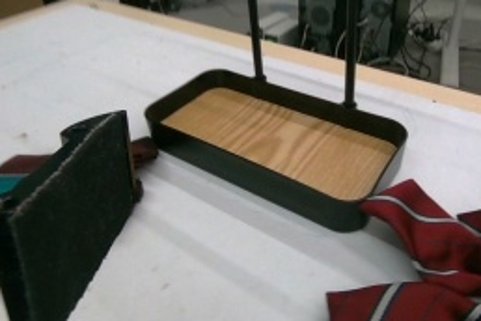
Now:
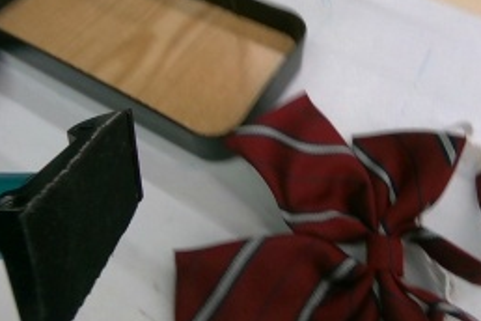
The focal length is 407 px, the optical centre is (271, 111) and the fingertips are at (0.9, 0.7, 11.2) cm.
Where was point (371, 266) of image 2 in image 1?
out of view
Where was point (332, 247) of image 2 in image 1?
[461, 297]
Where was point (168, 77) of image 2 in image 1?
[297, 167]
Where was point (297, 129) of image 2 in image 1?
[412, 203]
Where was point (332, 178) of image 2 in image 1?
[449, 241]
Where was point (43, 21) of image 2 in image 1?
[193, 128]
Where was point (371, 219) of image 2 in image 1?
out of view
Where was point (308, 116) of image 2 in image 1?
[419, 195]
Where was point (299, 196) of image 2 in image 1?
[424, 253]
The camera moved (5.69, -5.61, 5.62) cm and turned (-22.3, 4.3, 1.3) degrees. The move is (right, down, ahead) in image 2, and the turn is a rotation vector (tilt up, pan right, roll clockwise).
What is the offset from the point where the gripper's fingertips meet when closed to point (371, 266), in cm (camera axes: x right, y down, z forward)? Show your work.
Same point in image 1: out of view, so can't triangulate
Depth by eye ≈ 17.6 cm
Right of the camera = (x - centre x) · depth / focal length = (371 - 271) · 17.6 / 407 = 4.3 cm
Down from the camera = (y - centre y) · depth / focal length = (266 - 111) · 17.6 / 407 = 6.7 cm
Offset = (right, down, depth) - fingertips = (4.3, 6.7, 17.6) - (0.9, 0.7, 11.2) = (3.4, 6.0, 6.4) cm
Between the fingers? no
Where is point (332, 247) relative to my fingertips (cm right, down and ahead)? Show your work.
Same point in image 1: (461, 297)
Lens distortion: small
With the camera's turn undone = (461, 297) rotated by (22.3, -4.3, -1.3) degrees = (412, 121)
Parallax in y = 121 - 247 = -126 px
Pixels from centre = 121 - 111 = 10 px
Depth = (focal length · move down - pixels from centre · move ahead) / parallax = (407 · (-5.61) - 10 · 5.62) / (-126) = (-2283.27 - 56.2) / (-126) = -2339.47 / (-126) = 18.6 cm
Right of the camera = (x - centre x) · depth / focal length = (332 - 271) · 18.6 / 407 = 2.8 cm
Down from the camera = (y - centre y) · depth / focal length = (247 - 111) · 18.6 / 407 = 6.2 cm
Offset = (right, down, depth) - fingertips = (2.8, 6.2, 18.6) - (0.9, 0.7, 11.2) = (1.9, 5.5, 7.4) cm
Between the fingers? no
